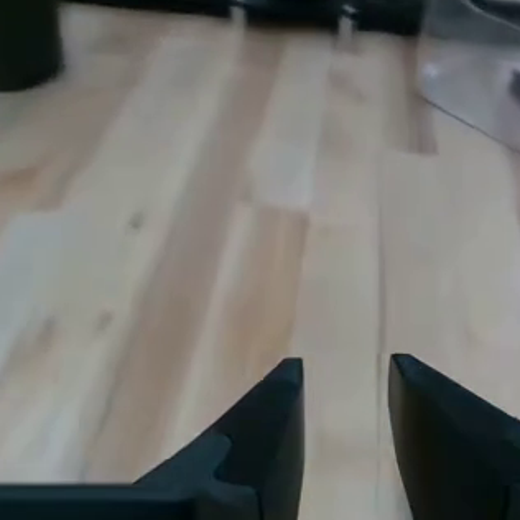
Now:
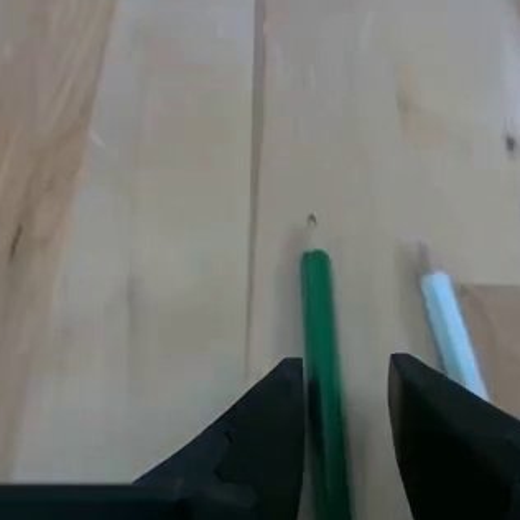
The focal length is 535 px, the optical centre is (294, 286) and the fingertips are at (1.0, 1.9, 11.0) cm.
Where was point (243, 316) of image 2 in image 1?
[375, 456]
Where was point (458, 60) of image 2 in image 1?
[500, 304]
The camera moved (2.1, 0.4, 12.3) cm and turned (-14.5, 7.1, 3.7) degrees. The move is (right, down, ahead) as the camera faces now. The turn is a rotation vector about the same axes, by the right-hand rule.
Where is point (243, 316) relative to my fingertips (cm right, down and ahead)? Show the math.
Same point in image 1: (375, 456)
Lens distortion: small
With the camera's turn undone = (375, 456) rotated by (14.5, -7.1, -3.7) degrees = (312, 311)
Disparity in x = 312 − 243 = 69 px
Pixels from centre = 312 − 294 = 18 px
Depth = (focal length × move right − pixels from centre × move ahead) ÷ disparity = (535 × 2.1 − 18 × 12.3) ÷ 69 = (1123.5 − 221.4) ÷ 69 = 902.1 ÷ 69 = 13.1 cm
Right of the camera = (x − centre x) × depth ÷ focal length = (243 − 294) × 13.1 ÷ 535 = -1.2 cm
Down from the camera = (y − centre y) × depth ÷ focal length = (316 − 286) × 13.1 ÷ 535 = 0.7 cm
Offset = (right, down, depth) − fingertips = (-1.2, 0.7, 13.1) − (1.0, 1.9, 11.0) = (-2.2, -1.2, 2.1) cm
Between the fingers? no
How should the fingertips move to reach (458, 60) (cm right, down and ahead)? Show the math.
Same point in image 1: (500, 304)
Lens distortion: small
With the camera's turn undone = (500, 304) rotated by (14.5, -7.1, -3.7) degrees = (427, 157)
Disparity in y = 157 − 60 = 97 px
Pixels from centre = 157 − 286 = -129 px
Depth = (focal length × move down − pixels from centre × move ahead) ÷ disparity = (535 × 0.4 − (-129) × 12.3) ÷ 97 = (214 − (-1586.7)) ÷ 97 = 1800.7 ÷ 97 = 18.6 cm
Right of the camera = (x − centre x) × depth ÷ focal length = (458 − 294) × 18.6 ÷ 535 = 5.7 cm
Down from the camera = (y − centre y) × depth ÷ focal length = (60 − 286) × 18.6 ÷ 535 = -7.9 cm
Offset = (right, down, depth) − fingertips = (5.7, -7.9, 18.6) − (1.0, 1.9, 11.0) = (4.7, -9.8, 7.6) cm
Between the fingers? no
